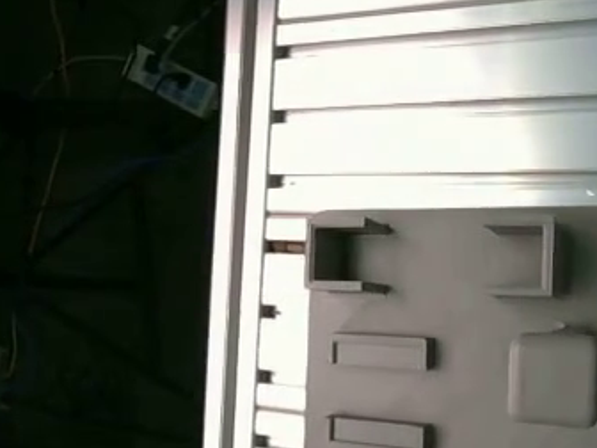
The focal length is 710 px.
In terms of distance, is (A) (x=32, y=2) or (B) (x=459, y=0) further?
(A) (x=32, y=2)

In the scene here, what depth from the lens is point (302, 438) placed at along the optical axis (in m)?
0.35

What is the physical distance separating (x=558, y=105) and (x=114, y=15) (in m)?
1.29

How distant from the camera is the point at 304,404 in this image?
357mm

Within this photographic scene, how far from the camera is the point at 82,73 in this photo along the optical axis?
1480mm

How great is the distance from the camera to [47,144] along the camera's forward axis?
1495mm

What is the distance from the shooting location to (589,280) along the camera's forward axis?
1.011ft

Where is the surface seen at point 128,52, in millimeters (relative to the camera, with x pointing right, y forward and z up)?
(-333, 1444, 336)

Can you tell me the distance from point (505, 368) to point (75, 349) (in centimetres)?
124.5

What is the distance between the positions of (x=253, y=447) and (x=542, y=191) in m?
0.19

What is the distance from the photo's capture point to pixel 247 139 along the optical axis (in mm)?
386

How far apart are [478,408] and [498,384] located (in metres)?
0.01

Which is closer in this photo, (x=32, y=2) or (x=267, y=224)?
(x=267, y=224)

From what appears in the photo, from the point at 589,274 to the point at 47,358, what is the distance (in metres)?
1.33

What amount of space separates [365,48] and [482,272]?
13.2 centimetres

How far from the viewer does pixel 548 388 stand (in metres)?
0.20

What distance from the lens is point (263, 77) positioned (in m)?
0.39

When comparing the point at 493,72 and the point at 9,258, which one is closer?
the point at 493,72

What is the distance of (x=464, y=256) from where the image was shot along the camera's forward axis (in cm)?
32.9

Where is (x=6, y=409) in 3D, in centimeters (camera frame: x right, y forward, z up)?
(-61.7, 147.7, -39.3)

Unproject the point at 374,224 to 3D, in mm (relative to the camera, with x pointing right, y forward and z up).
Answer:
(36, 336, -1)
